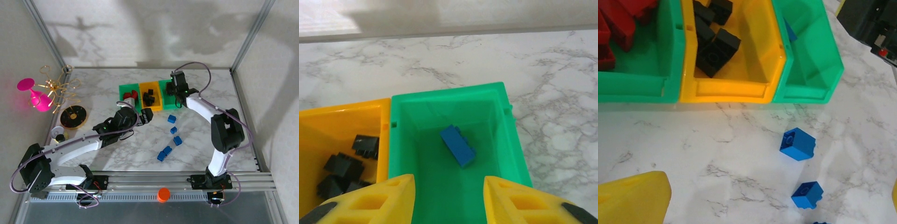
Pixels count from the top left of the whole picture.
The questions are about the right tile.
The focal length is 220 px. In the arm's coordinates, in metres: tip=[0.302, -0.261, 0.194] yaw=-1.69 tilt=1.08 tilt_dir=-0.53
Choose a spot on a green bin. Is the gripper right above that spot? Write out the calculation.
Green bin: at (632, 87)
Going straight down, the gripper lands at: (675, 201)
Gap right in the image ≈ -0.066 m
Gap up in the image ≈ 0.093 m
Image right, in the arm's axes = (cos(yaw), sin(yaw)) = (cos(-1.69), sin(-1.69)) = (-0.119, -0.993)
Image up, in the arm's axes = (-sin(yaw), cos(yaw)) = (0.993, -0.119)
Move = gap right * image right + gap up * image up = -0.066 * (-0.119, -0.993) + 0.093 * (0.993, -0.119) = (0.100, 0.054) m
New position = tip + move = (0.302, -0.261) + (0.100, 0.054) = (0.402, -0.207) m
Distance to move = sqrt(0.100^2 + 0.054^2) = 0.114 m
Lined up (within 0.02 m)? 0.114 >= 0.02, so no
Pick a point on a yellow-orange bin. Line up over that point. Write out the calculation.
Yellow-orange bin: at (751, 30)
Going straight down, the gripper lands at: (675, 201)
Gap right in the image ≈ 0.053 m
Gap up in the image ≈ 0.236 m
Image right, in the arm's axes = (cos(yaw), sin(yaw)) = (cos(-1.69), sin(-1.69)) = (-0.119, -0.993)
Image up, in the arm's axes = (-sin(yaw), cos(yaw)) = (0.993, -0.119)
Move = gap right * image right + gap up * image up = 0.053 * (-0.119, -0.993) + 0.236 * (0.993, -0.119) = (0.228, -0.081) m
New position = tip + move = (0.302, -0.261) + (0.228, -0.081) = (0.530, -0.342) m
Distance to move = sqrt(0.228^2 + (-0.081)^2) = 0.242 m
Already lined up (within 0.02 m)? 0.242 >= 0.02, so no
